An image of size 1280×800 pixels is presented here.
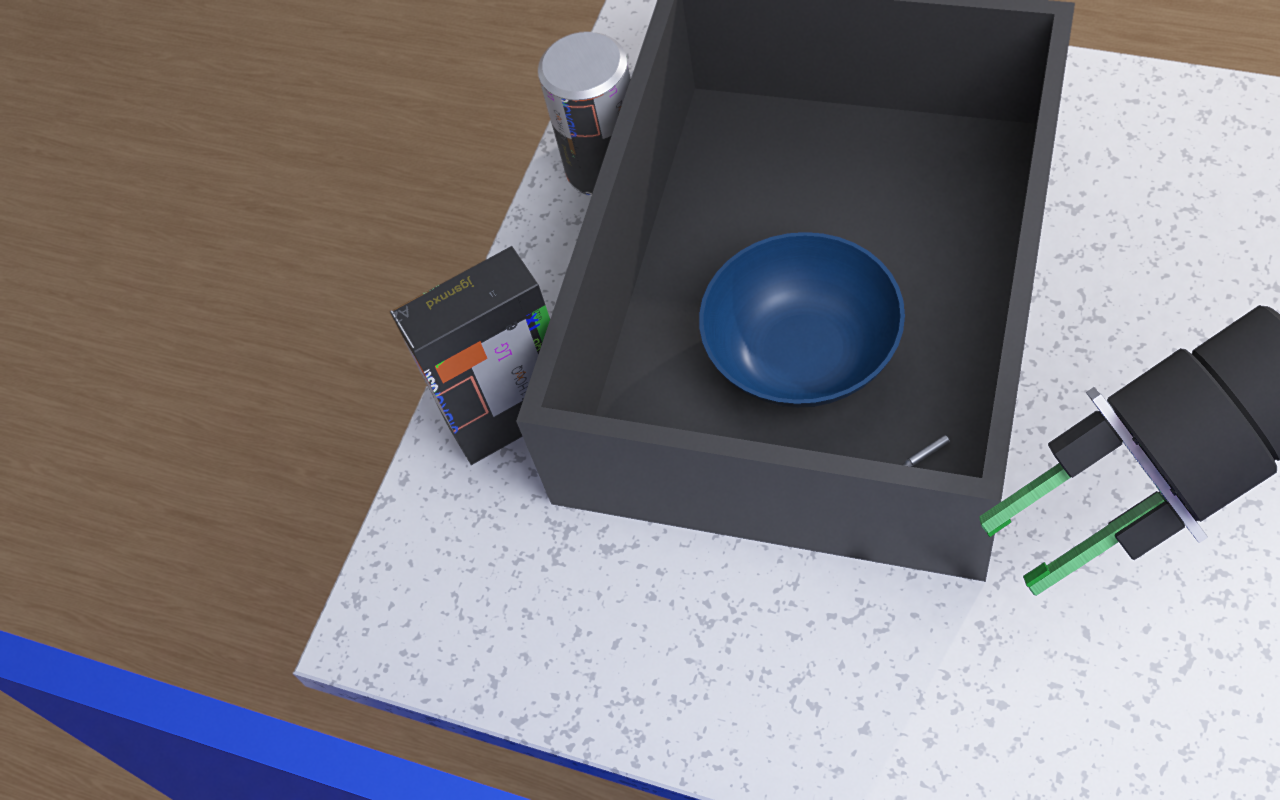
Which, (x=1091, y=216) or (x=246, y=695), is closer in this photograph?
(x=1091, y=216)

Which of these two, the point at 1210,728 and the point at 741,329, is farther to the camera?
the point at 741,329

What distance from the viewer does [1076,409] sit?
98.8 cm

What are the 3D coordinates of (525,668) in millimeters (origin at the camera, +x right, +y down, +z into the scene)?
(-76, 177, 946)

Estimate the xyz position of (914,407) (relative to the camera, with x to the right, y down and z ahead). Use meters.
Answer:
(0.192, 0.005, 1.002)

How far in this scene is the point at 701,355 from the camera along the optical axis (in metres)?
1.047

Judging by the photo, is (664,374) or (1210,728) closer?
(1210,728)

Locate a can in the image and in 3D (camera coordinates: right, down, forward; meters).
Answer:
[584, 100], at (-0.040, -0.217, 1.035)

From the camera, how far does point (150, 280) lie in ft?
7.173

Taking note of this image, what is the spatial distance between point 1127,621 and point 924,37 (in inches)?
17.69

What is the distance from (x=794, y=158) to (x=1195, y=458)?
48.5cm

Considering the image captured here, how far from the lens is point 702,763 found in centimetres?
89.8

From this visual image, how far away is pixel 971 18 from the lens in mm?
1036

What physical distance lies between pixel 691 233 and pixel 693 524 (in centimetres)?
25.0

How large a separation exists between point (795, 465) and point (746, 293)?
219mm

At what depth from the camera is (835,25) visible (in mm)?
1076

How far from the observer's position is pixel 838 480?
2.824ft

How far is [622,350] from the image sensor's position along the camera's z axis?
1058 millimetres
